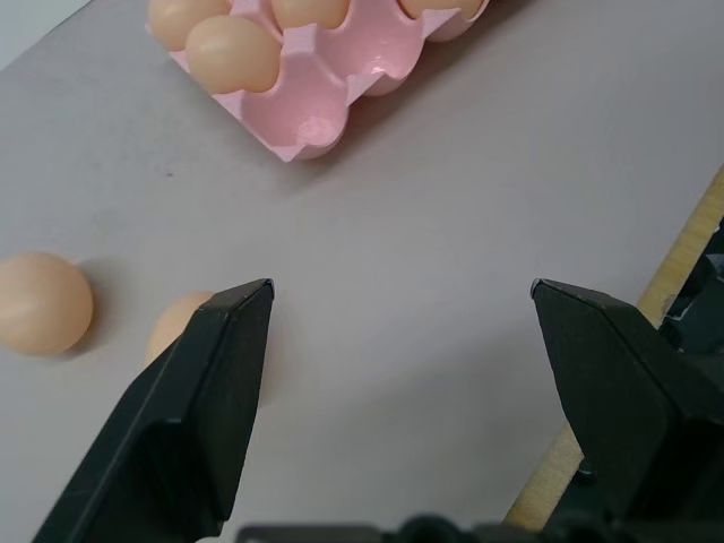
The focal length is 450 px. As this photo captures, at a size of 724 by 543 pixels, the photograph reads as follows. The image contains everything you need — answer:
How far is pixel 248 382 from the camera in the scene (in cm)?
8.2

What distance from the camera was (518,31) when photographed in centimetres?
22.5

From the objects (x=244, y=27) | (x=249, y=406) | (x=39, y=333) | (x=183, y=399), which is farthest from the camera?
(x=244, y=27)

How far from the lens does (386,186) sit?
0.20m

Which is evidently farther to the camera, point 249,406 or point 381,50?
point 381,50

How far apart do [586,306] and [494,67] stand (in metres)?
0.18

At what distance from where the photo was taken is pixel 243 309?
0.265 feet

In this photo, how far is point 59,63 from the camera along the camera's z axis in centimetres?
28.0

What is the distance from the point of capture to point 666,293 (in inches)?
6.49

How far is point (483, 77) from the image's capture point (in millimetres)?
217

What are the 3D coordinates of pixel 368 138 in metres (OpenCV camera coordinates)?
(0.003, -0.066, 0.216)

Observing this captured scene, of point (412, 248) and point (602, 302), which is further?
point (412, 248)

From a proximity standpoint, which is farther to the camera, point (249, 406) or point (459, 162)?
point (459, 162)

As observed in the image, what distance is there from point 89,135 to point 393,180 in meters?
0.18

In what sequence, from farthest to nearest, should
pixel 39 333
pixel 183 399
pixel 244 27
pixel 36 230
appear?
pixel 36 230 → pixel 244 27 → pixel 39 333 → pixel 183 399

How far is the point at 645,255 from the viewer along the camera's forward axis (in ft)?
0.56

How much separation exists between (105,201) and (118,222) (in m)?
0.02

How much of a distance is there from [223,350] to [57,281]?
0.504 ft

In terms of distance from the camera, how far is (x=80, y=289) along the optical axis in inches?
7.48

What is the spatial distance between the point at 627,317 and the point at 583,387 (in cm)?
1.6

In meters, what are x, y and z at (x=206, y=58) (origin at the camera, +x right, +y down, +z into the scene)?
(-0.070, -0.097, 0.198)

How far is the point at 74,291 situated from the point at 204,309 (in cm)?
14.3

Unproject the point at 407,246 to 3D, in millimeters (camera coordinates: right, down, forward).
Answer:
(20, -12, 190)
